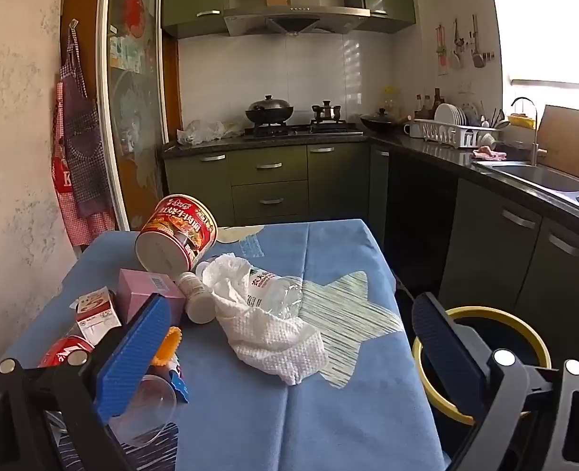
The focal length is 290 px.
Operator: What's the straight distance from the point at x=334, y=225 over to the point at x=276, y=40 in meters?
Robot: 1.88 metres
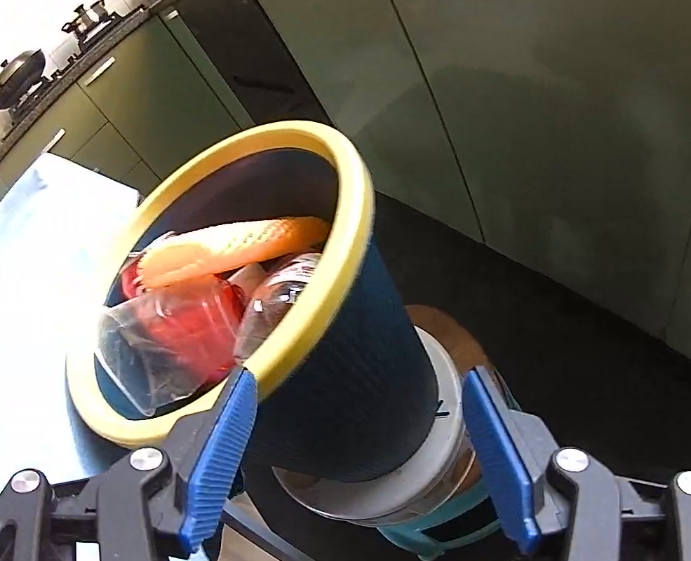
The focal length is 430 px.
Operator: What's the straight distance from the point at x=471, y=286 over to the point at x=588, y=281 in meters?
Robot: 0.28 metres
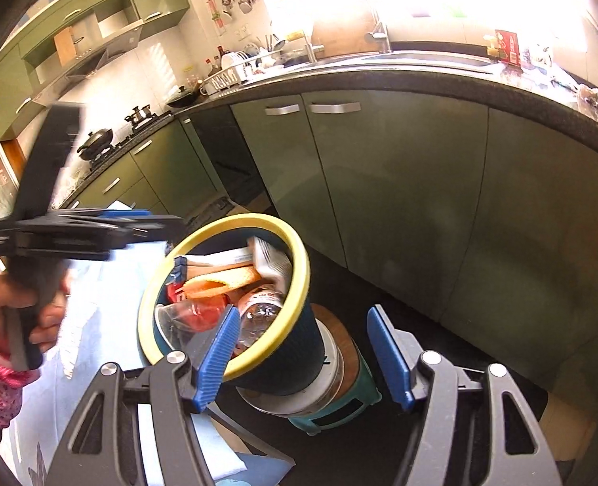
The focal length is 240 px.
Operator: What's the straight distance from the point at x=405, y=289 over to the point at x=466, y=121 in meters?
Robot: 0.56 metres
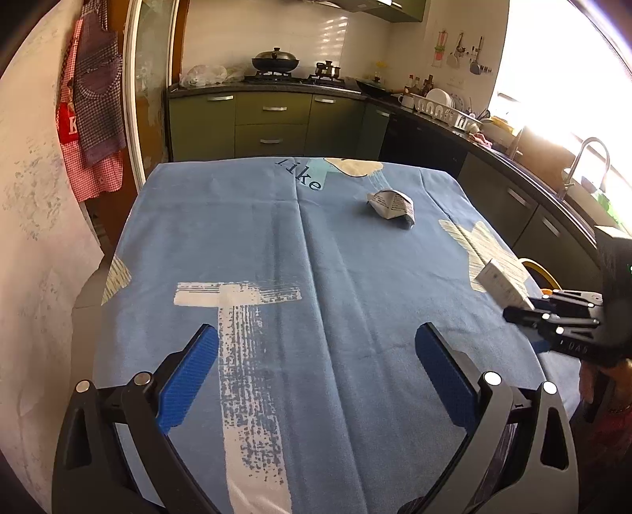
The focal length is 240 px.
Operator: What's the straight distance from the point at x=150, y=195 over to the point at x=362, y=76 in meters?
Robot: 2.16 metres
